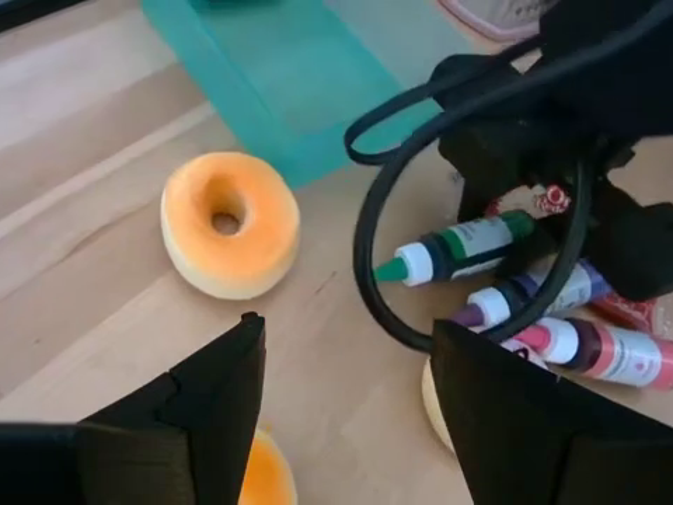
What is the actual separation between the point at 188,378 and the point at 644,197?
0.48 metres

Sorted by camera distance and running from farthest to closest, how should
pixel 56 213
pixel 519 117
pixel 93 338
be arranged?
pixel 56 213 > pixel 93 338 > pixel 519 117

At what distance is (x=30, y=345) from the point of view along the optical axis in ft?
0.77

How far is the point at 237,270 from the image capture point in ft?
0.83

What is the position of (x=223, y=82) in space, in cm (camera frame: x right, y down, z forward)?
(-8.2, -12.3, 32.4)

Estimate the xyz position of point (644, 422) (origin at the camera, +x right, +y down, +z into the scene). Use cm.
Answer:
(4.1, 2.3, 6.4)

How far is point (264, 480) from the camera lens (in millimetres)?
213

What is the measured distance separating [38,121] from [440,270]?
29.3 centimetres

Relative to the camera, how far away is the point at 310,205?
0.33 metres

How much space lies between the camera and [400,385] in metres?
0.28

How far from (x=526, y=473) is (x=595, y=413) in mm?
14

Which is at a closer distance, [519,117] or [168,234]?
[519,117]

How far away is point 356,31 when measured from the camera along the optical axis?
437mm

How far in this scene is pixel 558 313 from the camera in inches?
12.96

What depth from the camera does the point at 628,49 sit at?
0.524 ft

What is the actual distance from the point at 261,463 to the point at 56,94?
29.4cm

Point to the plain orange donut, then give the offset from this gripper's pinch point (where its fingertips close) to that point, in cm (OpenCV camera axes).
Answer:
[230, 223], offset (-7.0, -3.9, 17.7)

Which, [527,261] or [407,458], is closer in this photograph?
[407,458]
